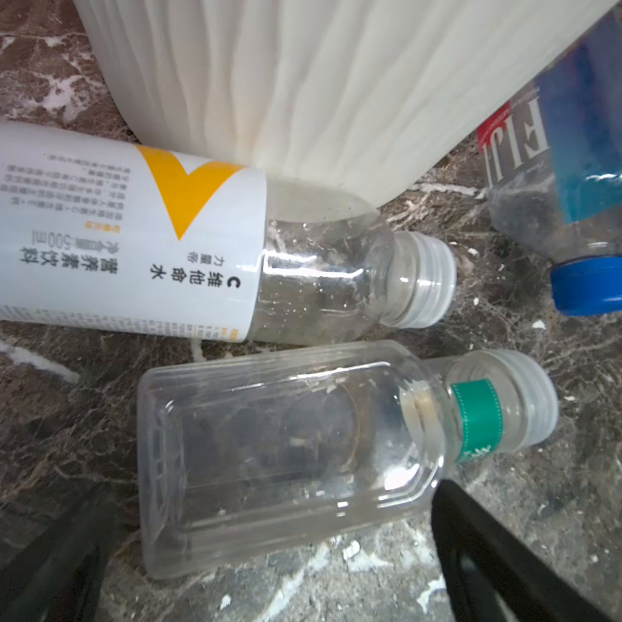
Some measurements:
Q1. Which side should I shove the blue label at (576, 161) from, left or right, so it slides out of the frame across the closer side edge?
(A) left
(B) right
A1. A

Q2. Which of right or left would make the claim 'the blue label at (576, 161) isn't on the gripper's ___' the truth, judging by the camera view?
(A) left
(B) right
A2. A

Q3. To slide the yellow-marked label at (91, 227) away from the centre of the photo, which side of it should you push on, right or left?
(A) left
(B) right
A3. B

